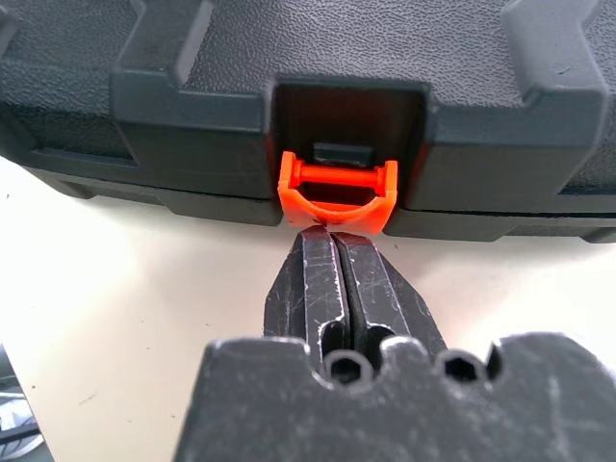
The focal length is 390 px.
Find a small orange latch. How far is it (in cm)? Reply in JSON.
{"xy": [367, 218], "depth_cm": 8.4}
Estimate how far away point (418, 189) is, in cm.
8.9
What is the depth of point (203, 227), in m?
0.14
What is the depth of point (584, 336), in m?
0.11
